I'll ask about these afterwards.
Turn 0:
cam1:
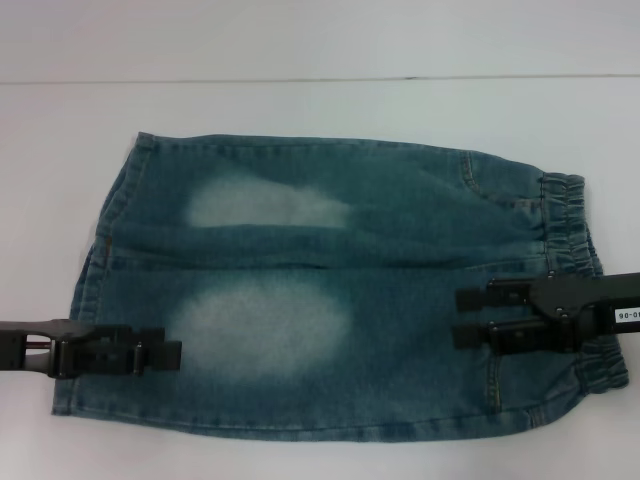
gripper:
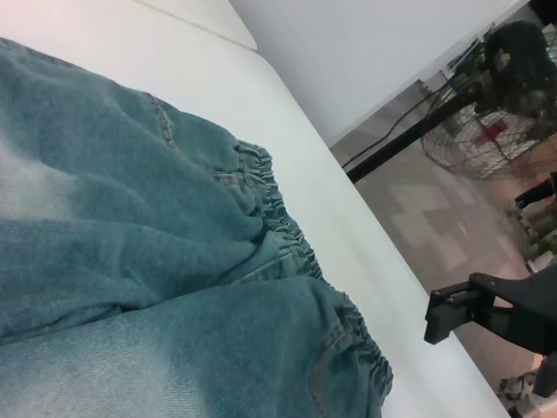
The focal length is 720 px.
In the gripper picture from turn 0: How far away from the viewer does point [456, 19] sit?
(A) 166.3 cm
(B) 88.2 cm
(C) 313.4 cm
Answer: (B)
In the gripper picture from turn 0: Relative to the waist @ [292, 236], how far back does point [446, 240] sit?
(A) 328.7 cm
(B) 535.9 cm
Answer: (A)
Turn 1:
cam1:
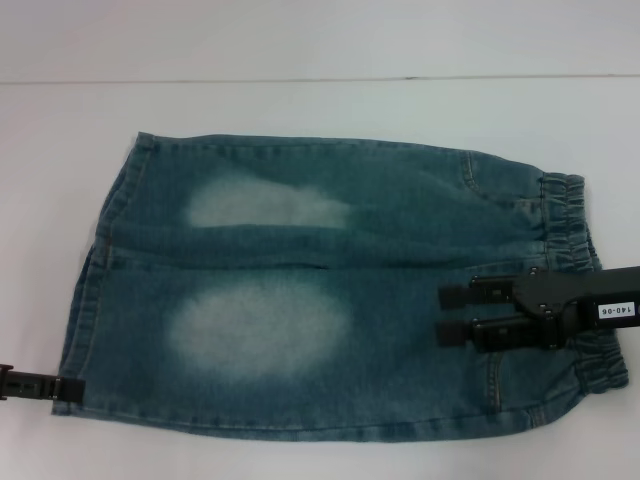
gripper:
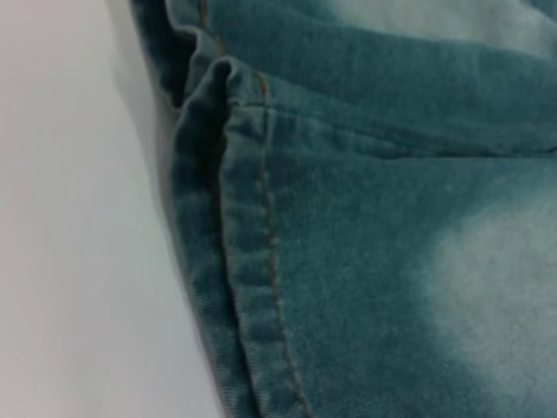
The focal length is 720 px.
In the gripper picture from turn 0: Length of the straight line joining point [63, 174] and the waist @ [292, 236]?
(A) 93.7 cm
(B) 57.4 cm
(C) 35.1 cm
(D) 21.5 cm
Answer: (D)
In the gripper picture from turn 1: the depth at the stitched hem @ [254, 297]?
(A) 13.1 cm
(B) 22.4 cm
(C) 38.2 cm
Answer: (B)
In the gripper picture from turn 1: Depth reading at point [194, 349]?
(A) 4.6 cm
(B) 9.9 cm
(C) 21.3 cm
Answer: (C)
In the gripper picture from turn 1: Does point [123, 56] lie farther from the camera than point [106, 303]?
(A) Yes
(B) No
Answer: (A)
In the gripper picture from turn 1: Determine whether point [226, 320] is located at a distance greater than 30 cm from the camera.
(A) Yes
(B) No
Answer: (B)
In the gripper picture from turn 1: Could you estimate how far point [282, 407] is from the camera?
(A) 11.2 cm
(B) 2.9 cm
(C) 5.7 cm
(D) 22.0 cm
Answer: (D)
